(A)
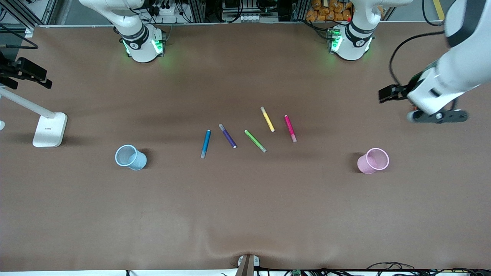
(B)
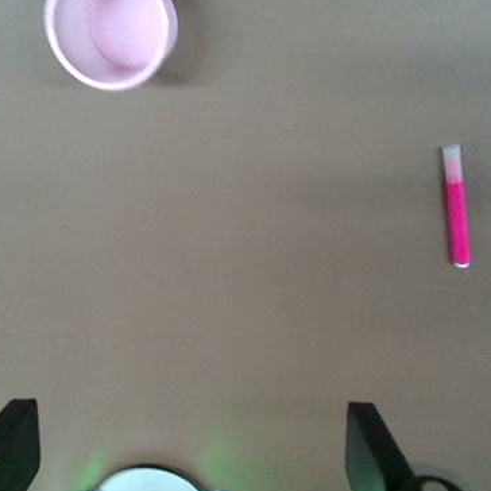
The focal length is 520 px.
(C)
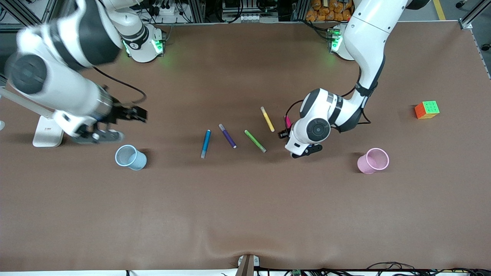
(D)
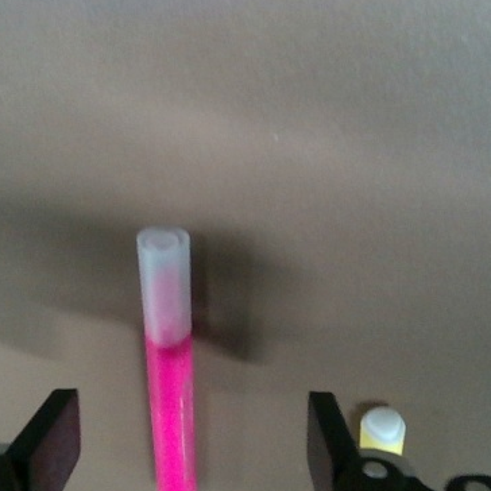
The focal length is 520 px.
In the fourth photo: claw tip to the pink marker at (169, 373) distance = 21 millimeters
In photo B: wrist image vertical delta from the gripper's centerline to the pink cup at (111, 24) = 222 millimeters up
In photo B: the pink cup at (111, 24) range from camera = 461 millimeters
